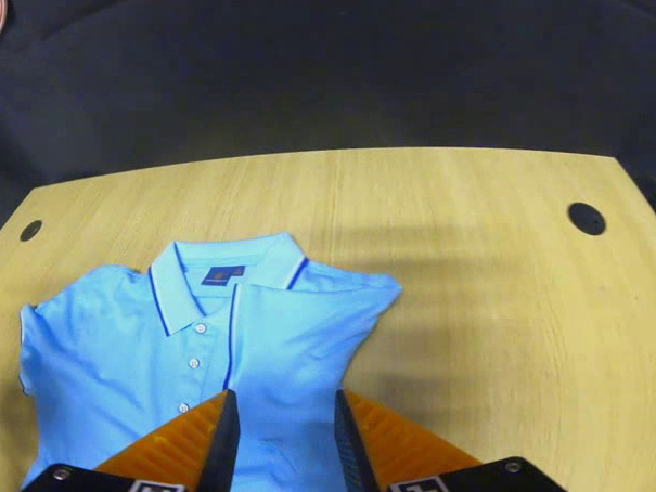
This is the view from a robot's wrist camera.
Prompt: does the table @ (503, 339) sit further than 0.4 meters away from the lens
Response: nope

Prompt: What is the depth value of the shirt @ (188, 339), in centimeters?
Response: 28.2 centimeters, roughly.

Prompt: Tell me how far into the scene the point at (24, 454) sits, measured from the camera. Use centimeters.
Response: It's 17.7 centimeters away.

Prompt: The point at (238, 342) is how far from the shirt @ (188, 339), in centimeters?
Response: Best guess: 6.2 centimeters.

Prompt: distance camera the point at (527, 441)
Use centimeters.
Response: Close to 18.0 centimeters.

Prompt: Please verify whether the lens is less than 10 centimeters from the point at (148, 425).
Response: nope

